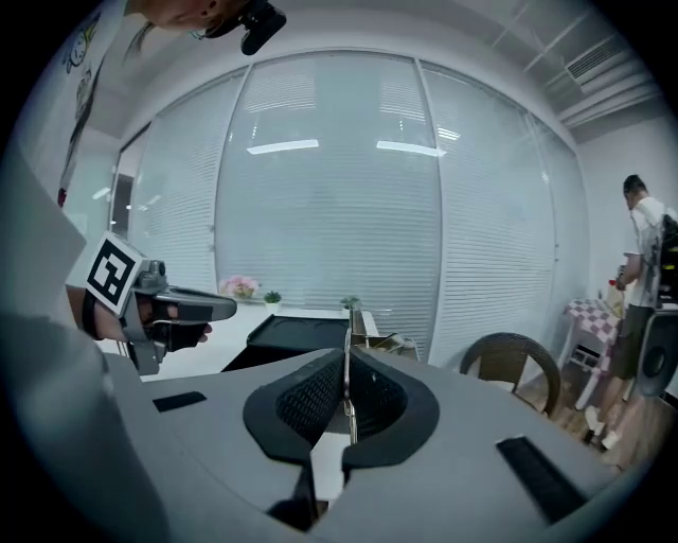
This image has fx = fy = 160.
### For the log: distance between the surface at <447, 146> and the surface at <375, 261>?
around 69.2 cm

### For this image, determine the depth of the surface at <482, 227>.
around 62.5 cm

### The surface at <375, 261> is how far from the camera?
around 65.8 cm

### what depth is the surface at <407, 167> at
around 61.3 cm

### Kindly provide the distance between the surface at <482, 227> and the surface at <433, 356>.
around 68.9 cm

